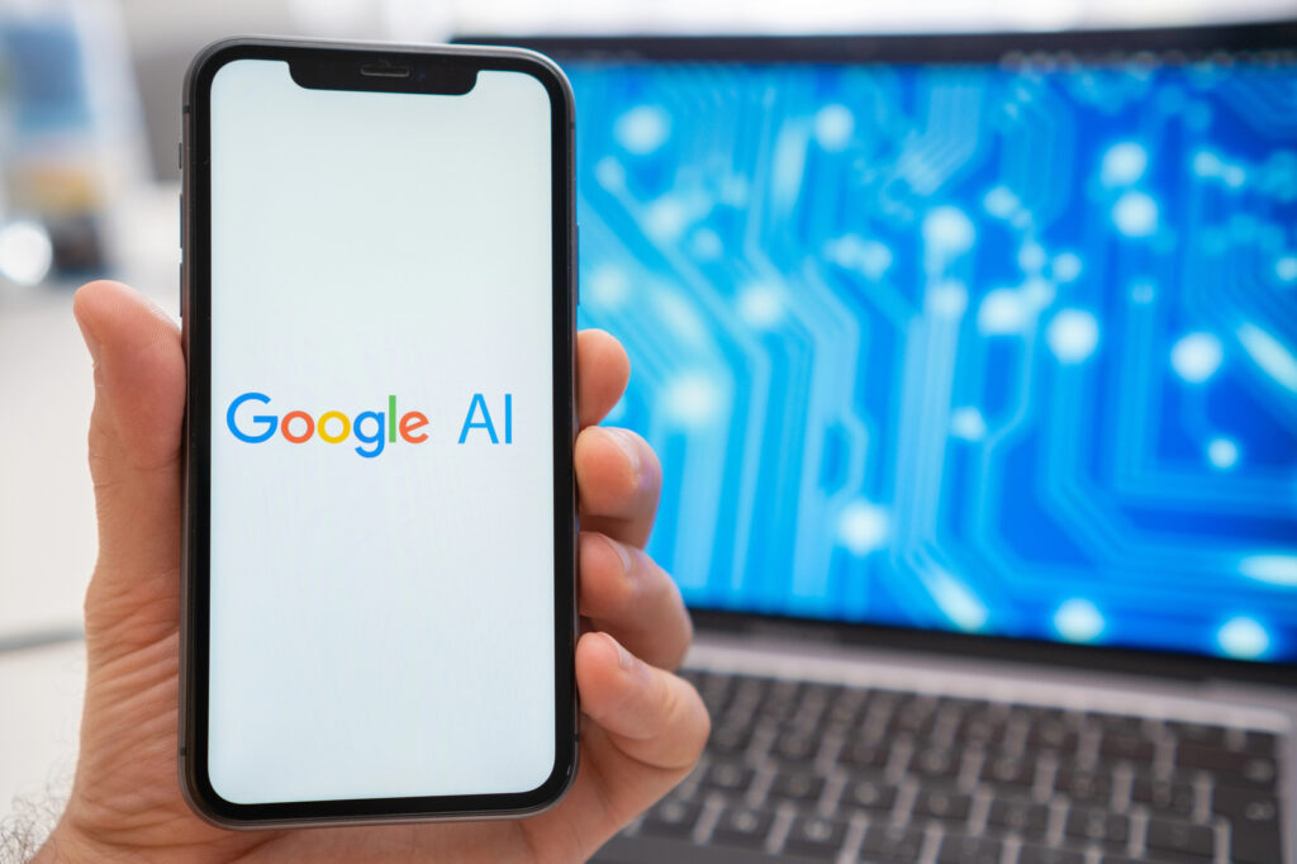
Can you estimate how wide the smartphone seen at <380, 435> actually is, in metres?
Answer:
Approximately 0.076 metres
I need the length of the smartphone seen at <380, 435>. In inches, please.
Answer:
Approximately 5.9 inches
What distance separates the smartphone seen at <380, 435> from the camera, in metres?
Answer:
Approximately 0.292 metres
